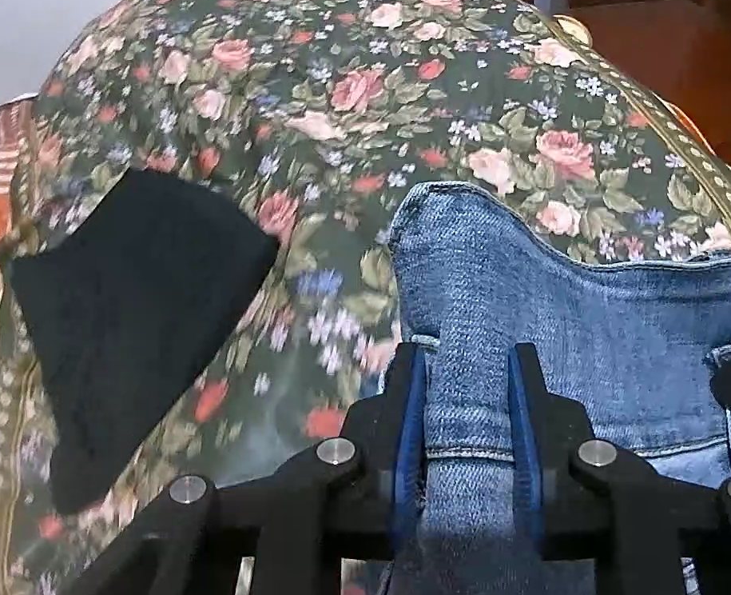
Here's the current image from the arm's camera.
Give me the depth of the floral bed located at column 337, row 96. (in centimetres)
47.9
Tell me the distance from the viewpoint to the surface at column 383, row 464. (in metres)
0.084
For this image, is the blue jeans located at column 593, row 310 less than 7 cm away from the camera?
No
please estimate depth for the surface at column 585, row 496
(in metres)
0.071
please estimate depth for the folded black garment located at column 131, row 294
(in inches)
14.8
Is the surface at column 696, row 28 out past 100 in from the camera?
No
